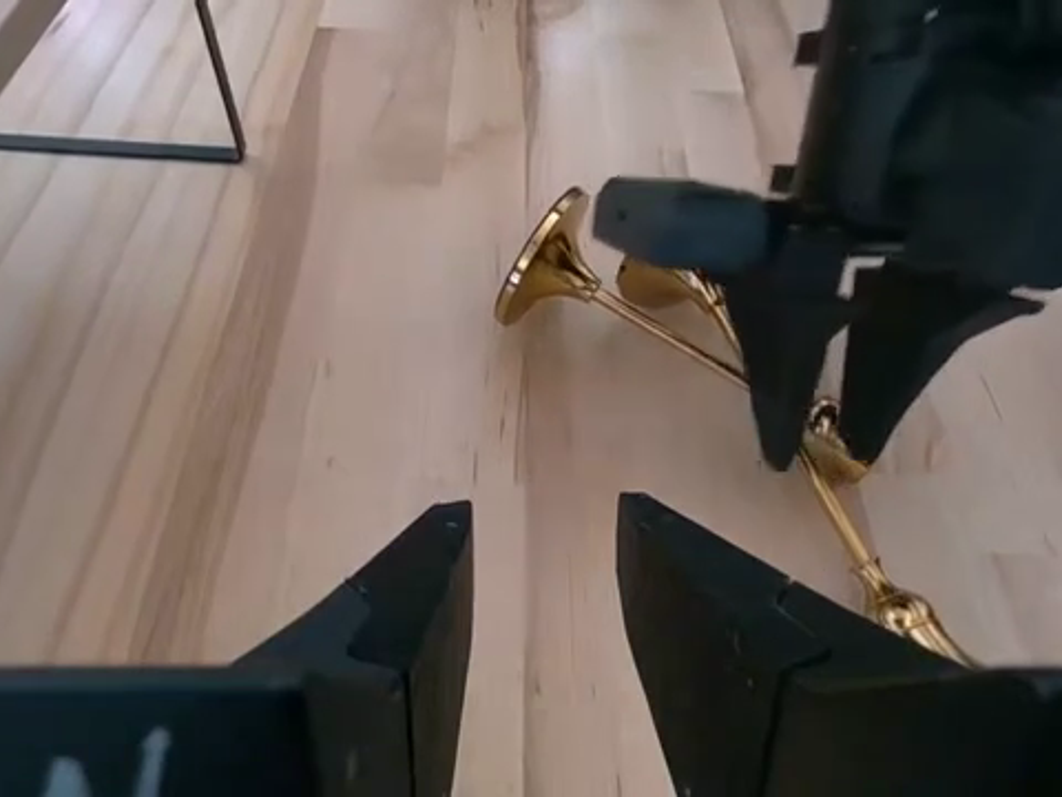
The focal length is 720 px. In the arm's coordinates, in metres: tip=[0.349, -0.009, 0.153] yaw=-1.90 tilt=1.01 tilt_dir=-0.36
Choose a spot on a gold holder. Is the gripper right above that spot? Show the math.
Gold holder: pixel (549, 275)
Where the gripper would land: (501, 756)
Error right in the picture ≈ 0.021 m
Error up in the picture ≈ 0.174 m
Picture right, in the arm's axes = (cos(yaw), sin(yaw)) = (cos(-1.90), sin(-1.90)) = (-0.323, -0.946)
Picture up, in the arm's axes = (-sin(yaw), cos(yaw)) = (0.946, -0.323)
Move = error right · picture right + error up · picture up = 0.021 · (-0.323, -0.946) + 0.174 · (0.946, -0.323) = (0.158, -0.076) m
Goal = tip + move = (0.349, -0.009) + (0.158, -0.076) = (0.507, -0.085) m
Distance to move = √(0.158² + (-0.076)²) = 0.175 m
Lined up (within 0.02 m)? 0.175 ≥ 0.02, so no
